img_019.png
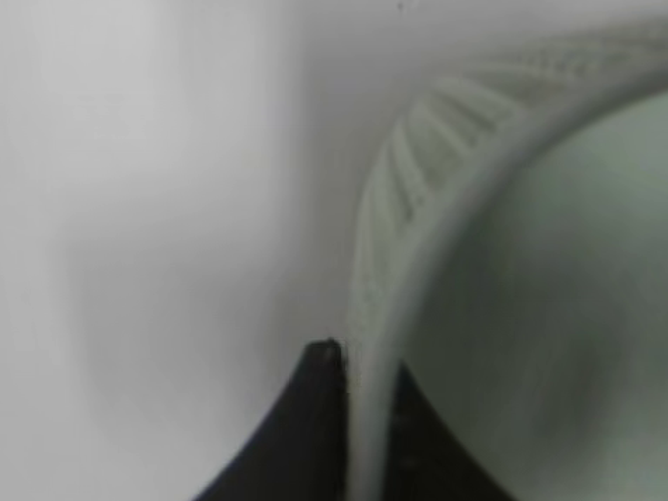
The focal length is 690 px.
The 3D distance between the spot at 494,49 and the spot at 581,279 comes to 0.056 meters.
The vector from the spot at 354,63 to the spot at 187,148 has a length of 0.043 meters.
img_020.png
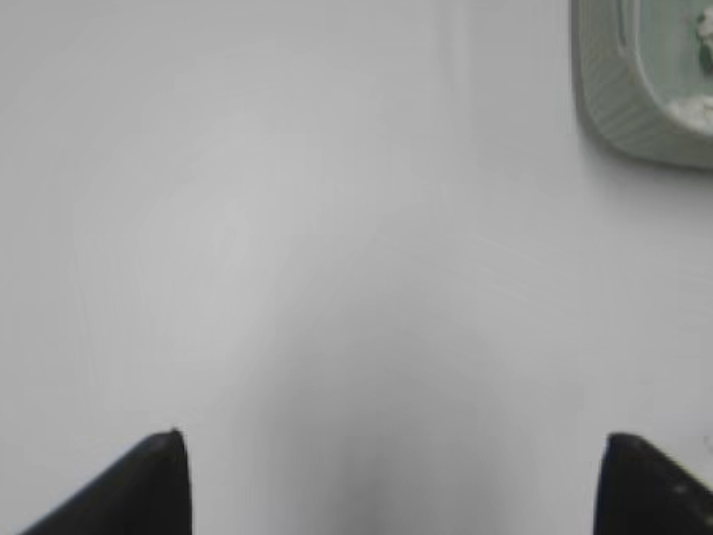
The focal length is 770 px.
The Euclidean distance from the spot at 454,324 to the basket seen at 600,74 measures 0.134 meters.
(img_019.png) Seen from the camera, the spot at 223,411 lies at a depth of 0.181 meters.
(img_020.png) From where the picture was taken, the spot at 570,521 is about 0.364 meters away.
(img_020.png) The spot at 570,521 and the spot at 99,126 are 0.294 meters apart.
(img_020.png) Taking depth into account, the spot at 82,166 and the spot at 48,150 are 0.018 meters apart.
